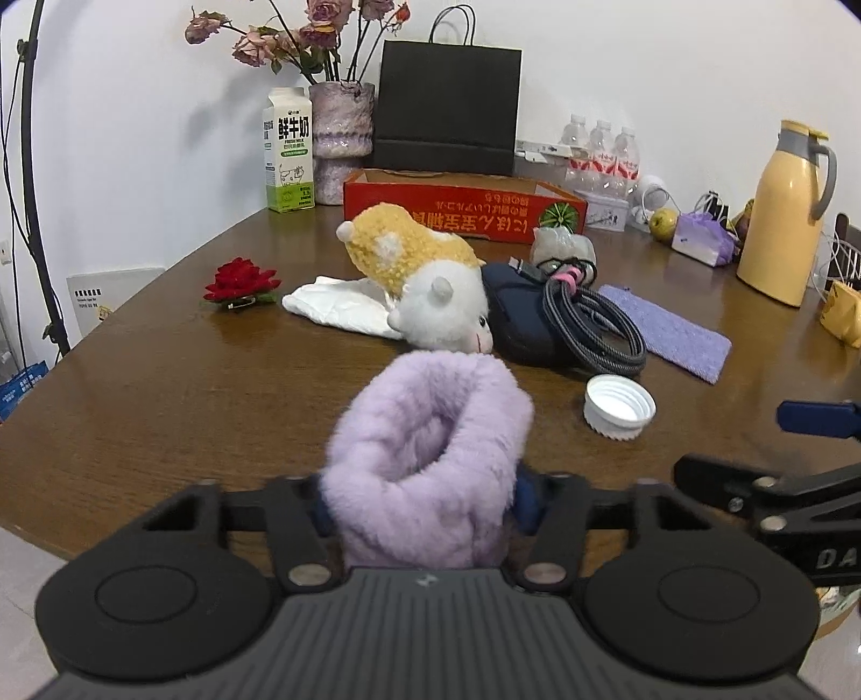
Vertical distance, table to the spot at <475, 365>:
6 cm
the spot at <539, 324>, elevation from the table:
3 cm
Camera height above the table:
13 cm
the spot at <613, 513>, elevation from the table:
6 cm
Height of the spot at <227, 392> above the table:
0 cm
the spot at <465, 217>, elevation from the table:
3 cm
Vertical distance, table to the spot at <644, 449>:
0 cm
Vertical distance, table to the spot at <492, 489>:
5 cm
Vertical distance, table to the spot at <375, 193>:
6 cm
